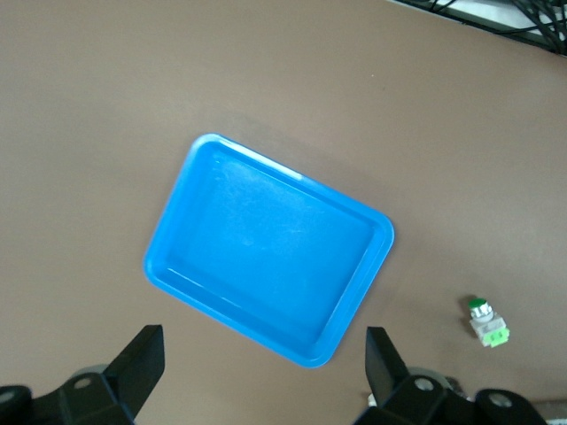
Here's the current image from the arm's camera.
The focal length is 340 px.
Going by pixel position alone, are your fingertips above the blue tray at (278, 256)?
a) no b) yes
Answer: a
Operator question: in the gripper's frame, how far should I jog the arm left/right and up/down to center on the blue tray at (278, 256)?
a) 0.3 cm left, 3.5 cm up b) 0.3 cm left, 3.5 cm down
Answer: b
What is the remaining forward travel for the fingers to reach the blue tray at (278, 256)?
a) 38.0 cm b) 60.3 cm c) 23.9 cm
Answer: a
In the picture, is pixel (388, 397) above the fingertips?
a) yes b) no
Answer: b
